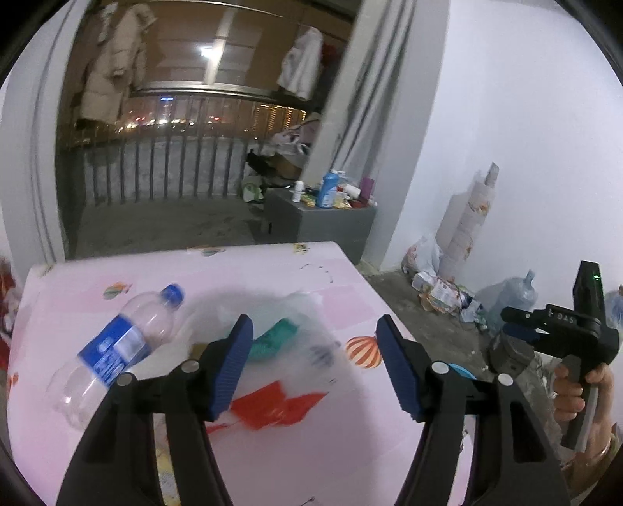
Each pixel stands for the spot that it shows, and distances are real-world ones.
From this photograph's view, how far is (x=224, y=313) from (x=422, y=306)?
1314 millimetres

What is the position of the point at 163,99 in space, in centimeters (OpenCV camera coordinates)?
(-131.8, -145.1, 145.9)

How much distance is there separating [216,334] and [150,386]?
264mm

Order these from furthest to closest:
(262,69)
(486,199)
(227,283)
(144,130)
1. (262,69)
2. (144,130)
3. (486,199)
4. (227,283)

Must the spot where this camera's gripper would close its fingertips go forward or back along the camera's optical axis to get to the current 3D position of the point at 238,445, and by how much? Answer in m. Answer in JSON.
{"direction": "forward", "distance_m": 0.055}

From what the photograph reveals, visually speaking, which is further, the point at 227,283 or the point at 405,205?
the point at 405,205

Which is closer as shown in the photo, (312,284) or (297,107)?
(312,284)

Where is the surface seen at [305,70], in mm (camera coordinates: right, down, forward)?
(-49, -1530, 1457)

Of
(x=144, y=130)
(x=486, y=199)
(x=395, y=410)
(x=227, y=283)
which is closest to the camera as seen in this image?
(x=395, y=410)

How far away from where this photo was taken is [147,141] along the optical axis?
5.236ft

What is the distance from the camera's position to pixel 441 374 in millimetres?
67

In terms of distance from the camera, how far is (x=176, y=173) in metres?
1.916

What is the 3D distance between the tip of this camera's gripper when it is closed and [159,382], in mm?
85

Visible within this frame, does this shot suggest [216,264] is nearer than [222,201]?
Yes

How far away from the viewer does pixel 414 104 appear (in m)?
1.146

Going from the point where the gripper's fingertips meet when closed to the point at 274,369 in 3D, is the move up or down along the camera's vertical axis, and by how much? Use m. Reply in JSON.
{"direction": "down", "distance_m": 0.101}

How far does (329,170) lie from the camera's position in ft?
4.785

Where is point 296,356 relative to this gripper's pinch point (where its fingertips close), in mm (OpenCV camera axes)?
(-20, 93, 178)

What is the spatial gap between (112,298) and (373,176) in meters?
1.579

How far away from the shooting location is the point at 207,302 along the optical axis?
0.356 m

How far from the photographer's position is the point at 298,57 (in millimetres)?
1483

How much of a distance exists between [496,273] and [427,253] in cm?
55.9

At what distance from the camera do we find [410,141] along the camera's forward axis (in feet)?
4.070

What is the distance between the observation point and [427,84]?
1.026 m

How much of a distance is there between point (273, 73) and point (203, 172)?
49.96 inches

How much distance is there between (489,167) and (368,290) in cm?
157.8

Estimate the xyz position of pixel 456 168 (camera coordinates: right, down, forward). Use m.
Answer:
(1.071, -0.694, 1.432)
